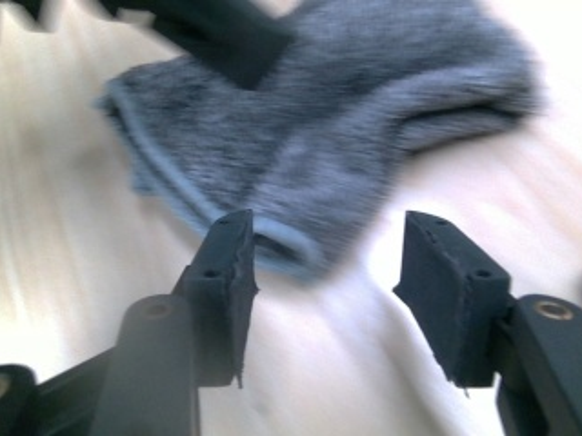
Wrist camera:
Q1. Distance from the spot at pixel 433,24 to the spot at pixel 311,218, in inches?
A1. 3.2in

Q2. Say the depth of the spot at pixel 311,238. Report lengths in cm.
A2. 12.8cm

